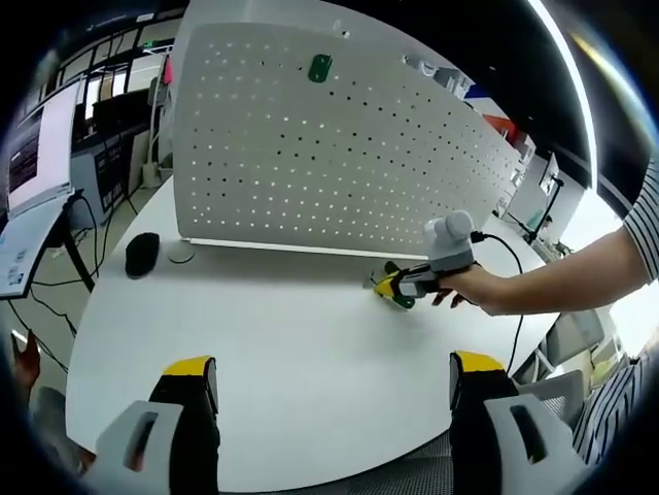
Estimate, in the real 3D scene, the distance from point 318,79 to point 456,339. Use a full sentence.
Between point 318,79 and point 456,339, the distance is 48.3 centimeters.

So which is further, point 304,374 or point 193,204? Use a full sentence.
Of point 304,374 and point 193,204, the one with the larger depth is point 193,204.

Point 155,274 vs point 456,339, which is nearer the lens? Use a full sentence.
Looking at point 155,274 and point 456,339, the camera sits closer to point 155,274.

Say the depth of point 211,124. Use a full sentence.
The photo places point 211,124 at a depth of 22.8 centimeters.

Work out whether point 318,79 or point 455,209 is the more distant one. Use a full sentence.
Measured from the camera, the farther of point 318,79 and point 455,209 is point 455,209.

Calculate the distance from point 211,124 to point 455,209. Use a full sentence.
Point 211,124 and point 455,209 sit about 50.5 centimeters from each other.

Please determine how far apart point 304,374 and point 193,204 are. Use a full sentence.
The 3D distance between point 304,374 and point 193,204 comes to 30.6 centimeters.

